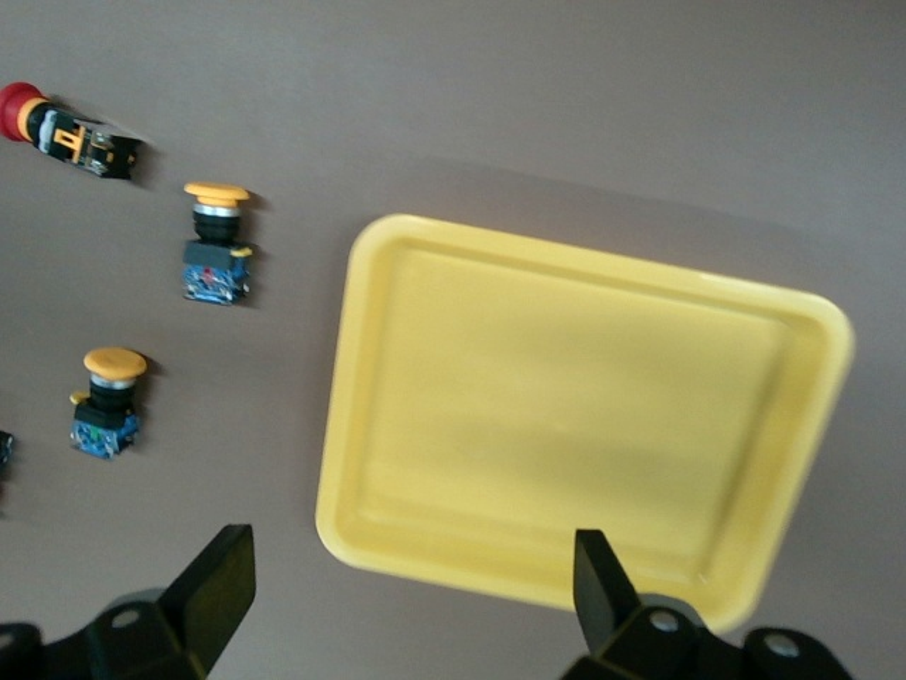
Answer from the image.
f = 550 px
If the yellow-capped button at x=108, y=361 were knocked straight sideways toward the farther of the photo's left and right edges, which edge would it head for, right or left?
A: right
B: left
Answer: A: right
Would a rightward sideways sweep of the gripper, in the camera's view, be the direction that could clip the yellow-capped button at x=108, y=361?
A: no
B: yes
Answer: A: no
